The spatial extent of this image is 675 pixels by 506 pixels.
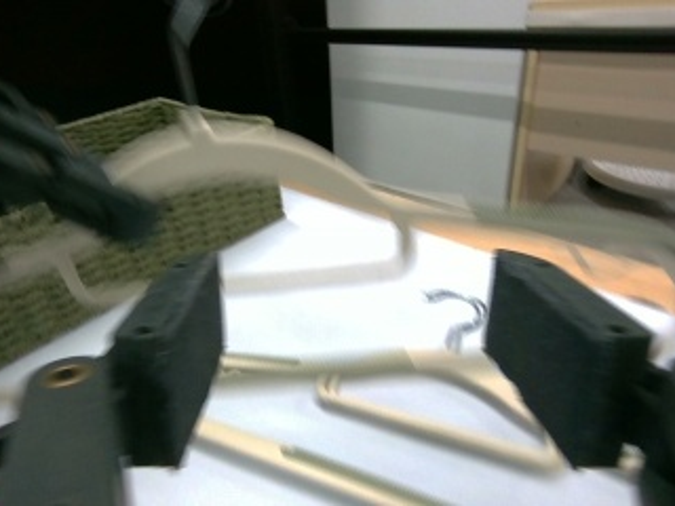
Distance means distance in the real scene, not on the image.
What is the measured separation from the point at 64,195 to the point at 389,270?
32.4 centimetres

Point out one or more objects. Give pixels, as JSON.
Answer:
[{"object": "clothes hanger", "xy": [418, 416]}, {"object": "raised hanger", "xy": [271, 159]}]

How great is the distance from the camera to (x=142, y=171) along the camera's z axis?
179 millimetres

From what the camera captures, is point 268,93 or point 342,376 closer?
point 342,376

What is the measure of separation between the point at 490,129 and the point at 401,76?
36.6 cm

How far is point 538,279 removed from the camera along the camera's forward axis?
8.8cm

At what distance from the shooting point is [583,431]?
2.92 inches

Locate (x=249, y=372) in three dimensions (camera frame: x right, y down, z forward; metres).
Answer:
(-0.068, 0.092, 0.352)

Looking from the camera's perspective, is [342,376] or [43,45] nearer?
[342,376]

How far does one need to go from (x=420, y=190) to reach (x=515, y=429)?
1.544 meters

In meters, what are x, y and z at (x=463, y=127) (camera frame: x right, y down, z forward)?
(0.419, -0.421, 1.554)

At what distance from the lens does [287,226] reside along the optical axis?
54.8 cm

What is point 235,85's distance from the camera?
1402mm

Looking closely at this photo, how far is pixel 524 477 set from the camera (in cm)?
26.9

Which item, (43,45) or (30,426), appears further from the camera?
(43,45)

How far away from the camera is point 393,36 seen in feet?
4.058

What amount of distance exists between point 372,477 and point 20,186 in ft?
0.779

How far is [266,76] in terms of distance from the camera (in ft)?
4.846
